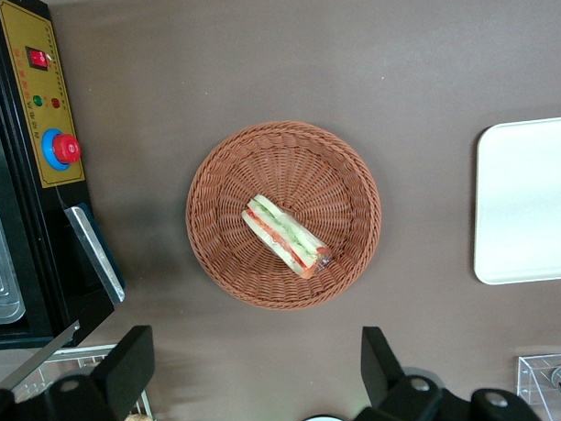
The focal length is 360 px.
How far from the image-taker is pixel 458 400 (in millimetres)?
103

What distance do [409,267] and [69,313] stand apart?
52.7 cm

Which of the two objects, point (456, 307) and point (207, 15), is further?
point (456, 307)

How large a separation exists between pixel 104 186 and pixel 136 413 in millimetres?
451

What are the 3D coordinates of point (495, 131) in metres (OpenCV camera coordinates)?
(0.327, -0.120, 0.534)

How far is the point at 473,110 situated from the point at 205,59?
0.410 metres

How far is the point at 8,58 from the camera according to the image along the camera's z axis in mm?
439

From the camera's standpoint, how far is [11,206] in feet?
1.461

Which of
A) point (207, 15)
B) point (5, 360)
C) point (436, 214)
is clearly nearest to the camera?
point (207, 15)

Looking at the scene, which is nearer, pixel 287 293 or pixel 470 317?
pixel 287 293

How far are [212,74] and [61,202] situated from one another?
28.4cm

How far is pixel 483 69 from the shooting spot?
1.700 feet

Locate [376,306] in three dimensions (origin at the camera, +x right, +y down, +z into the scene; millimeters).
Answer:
(169, 170, 621)

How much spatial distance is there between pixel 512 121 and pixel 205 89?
46.9 centimetres

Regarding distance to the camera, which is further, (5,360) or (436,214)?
(5,360)

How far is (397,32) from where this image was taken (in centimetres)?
51.2

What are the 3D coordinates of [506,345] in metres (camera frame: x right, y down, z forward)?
(0.408, 0.243, 0.626)

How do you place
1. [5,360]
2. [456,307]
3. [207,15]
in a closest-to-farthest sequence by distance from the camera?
[207,15], [456,307], [5,360]

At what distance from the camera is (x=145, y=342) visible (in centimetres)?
14.2

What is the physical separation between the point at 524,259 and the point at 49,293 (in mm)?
727

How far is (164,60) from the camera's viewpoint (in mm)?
538

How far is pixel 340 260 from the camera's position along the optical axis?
0.575m

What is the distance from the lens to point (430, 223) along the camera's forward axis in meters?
0.579
